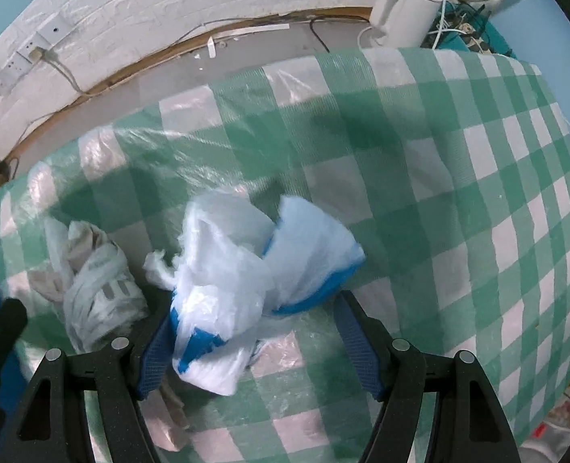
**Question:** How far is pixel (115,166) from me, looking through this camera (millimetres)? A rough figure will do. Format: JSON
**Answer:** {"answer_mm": 114}

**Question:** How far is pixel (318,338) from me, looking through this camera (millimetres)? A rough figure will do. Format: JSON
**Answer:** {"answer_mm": 127}

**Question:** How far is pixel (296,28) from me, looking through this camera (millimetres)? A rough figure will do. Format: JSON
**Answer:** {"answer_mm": 524}

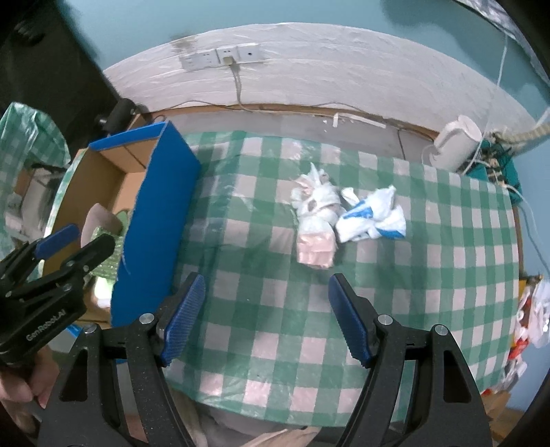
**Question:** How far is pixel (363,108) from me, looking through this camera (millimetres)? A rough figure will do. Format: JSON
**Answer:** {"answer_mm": 713}

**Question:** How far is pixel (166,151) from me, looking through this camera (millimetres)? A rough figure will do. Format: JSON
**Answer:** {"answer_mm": 240}

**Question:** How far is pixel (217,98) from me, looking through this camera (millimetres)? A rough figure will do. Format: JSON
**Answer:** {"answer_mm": 834}

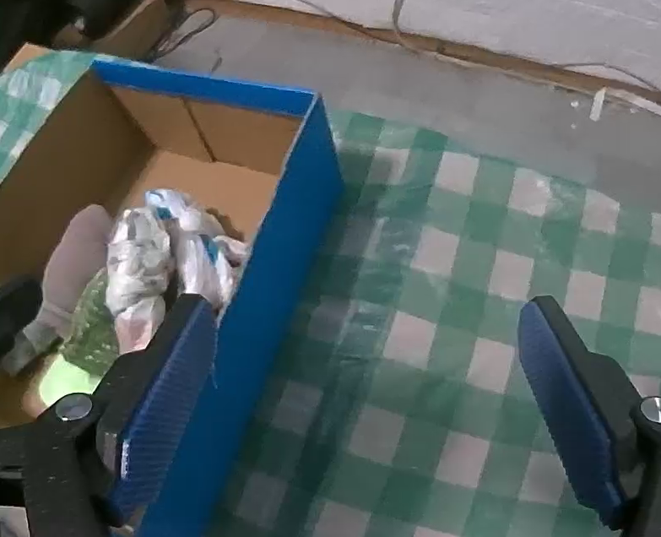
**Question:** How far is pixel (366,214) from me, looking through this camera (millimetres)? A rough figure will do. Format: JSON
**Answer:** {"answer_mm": 404}

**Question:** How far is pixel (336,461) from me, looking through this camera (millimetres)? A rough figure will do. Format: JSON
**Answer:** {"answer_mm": 327}

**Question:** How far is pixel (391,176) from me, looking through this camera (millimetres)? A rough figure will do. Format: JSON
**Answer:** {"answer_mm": 413}

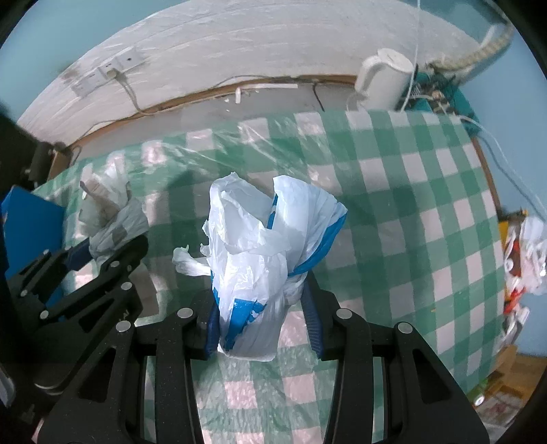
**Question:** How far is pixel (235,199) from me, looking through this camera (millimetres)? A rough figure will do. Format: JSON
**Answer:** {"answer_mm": 95}

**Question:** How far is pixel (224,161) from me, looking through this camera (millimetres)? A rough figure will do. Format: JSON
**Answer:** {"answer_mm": 207}

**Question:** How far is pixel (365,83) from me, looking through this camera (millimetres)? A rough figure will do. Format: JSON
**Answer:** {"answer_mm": 479}

